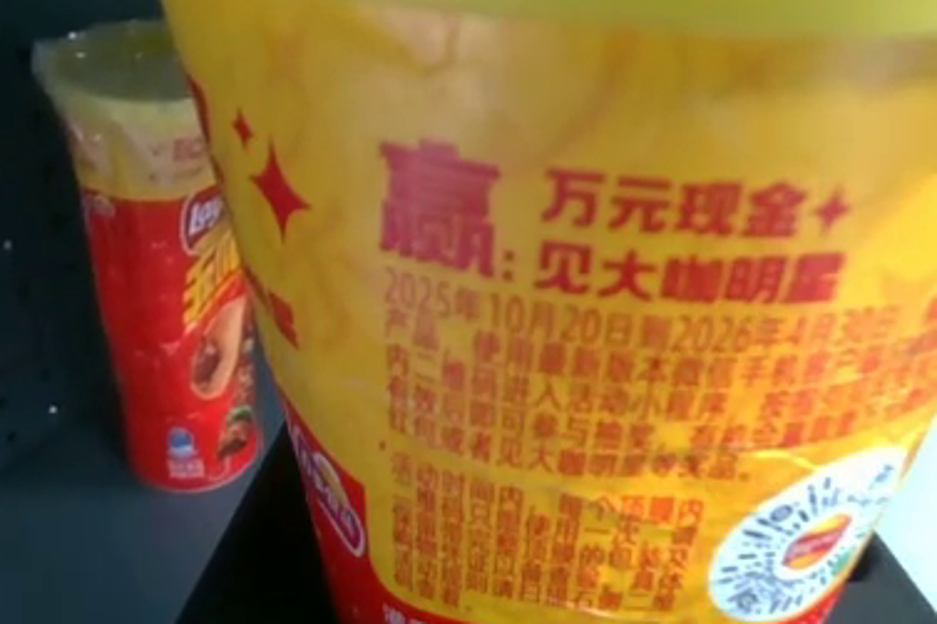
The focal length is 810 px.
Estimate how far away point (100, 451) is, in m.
0.396
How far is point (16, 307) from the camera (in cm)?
34.1
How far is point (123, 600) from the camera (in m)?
0.343
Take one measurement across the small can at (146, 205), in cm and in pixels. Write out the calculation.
Actual span: about 20.1 cm
Edge pixels: (103, 26), (215, 488)
Apparent span = sqrt((215 - 103)^2 + (488 - 26)^2) = 475 px
